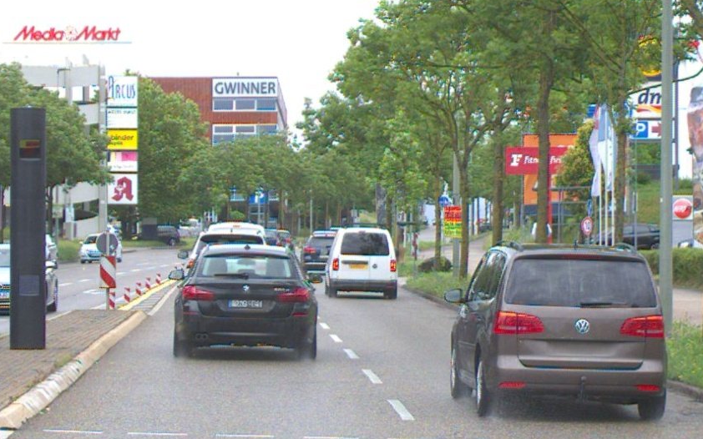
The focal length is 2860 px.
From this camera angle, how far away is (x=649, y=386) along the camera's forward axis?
25.2m

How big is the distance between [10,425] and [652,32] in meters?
24.8

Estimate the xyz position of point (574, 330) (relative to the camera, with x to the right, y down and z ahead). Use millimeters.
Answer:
(1959, 970, 25189)

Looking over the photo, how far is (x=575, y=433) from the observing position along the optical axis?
954 inches

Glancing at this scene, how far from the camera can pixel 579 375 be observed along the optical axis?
25215 mm

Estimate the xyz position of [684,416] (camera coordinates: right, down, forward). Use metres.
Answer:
(3.00, 1.76, 25.81)

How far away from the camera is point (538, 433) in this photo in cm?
2410

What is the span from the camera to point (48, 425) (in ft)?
76.7

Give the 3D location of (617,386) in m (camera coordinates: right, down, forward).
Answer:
(2.34, 1.46, 25.24)

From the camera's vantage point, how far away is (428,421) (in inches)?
1006

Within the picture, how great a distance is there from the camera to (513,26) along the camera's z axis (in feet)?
176

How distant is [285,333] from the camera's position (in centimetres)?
3549

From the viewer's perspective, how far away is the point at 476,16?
5439 cm
